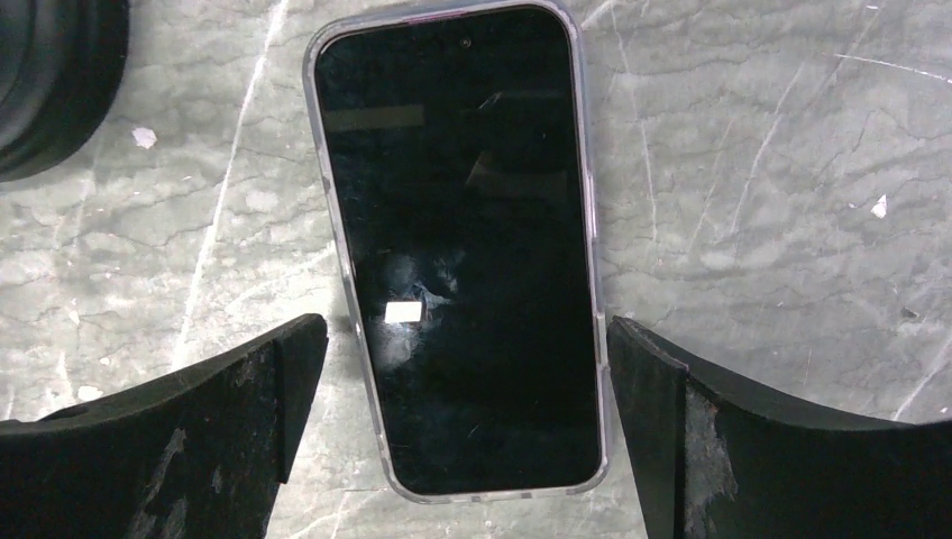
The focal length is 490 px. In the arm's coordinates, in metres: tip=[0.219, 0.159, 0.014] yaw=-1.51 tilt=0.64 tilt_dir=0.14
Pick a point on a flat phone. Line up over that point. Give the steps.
Flat phone: pixel (460, 248)
Going straight down, the gripper lands at: (466, 328)
Error right in the image ≈ -0.001 m
Error up in the image ≈ 0.025 m
Image right, in the arm's axes = (cos(yaw), sin(yaw)) = (cos(-1.51), sin(-1.51)) = (0.061, -0.998)
Image up, in the arm's axes = (-sin(yaw), cos(yaw)) = (0.998, 0.061)
Move = error right · image right + error up · image up = -0.001 · (0.061, -0.998) + 0.025 · (0.998, 0.061) = (0.025, 0.003) m
New position = tip + move = (0.219, 0.159) + (0.025, 0.003) = (0.244, 0.162) m
Length of the move = √(0.025² + 0.003²) = 0.025 m
Lined up to begin with (within 0.02 m)? 0.025 ≥ 0.02, so no
